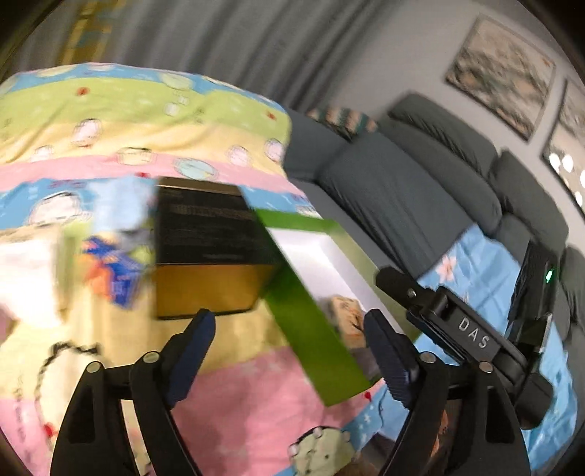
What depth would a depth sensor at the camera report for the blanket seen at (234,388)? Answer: approximately 19.0 cm
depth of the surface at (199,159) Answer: approximately 49.5 cm
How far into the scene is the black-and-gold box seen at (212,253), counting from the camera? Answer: approximately 19.0 cm
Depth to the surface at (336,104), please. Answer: approximately 123.4 cm
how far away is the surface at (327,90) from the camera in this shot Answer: approximately 114.4 cm
